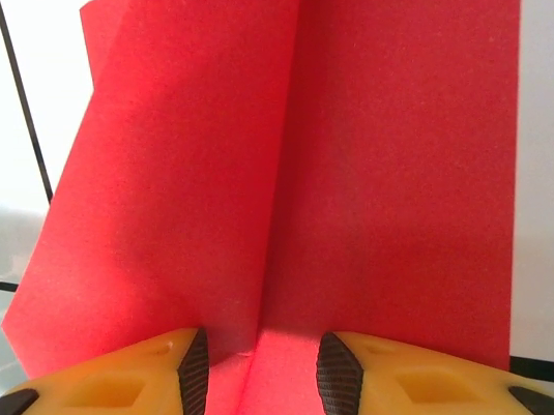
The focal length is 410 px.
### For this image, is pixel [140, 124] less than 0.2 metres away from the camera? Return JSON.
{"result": true}

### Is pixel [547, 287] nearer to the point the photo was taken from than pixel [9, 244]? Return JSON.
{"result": true}

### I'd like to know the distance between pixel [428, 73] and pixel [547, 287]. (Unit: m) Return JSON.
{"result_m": 0.040}

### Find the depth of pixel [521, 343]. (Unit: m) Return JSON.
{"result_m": 0.072}

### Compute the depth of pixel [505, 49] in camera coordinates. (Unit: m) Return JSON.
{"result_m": 0.061}

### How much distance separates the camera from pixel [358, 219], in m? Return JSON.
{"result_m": 0.080}

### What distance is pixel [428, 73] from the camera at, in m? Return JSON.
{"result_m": 0.066}

